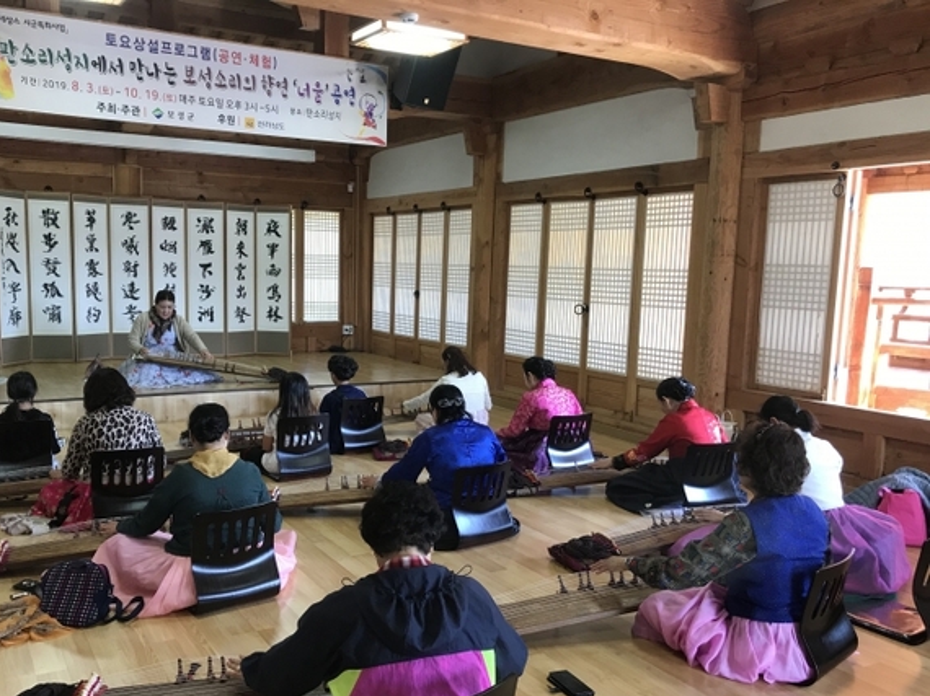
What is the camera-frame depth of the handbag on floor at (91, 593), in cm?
302.3
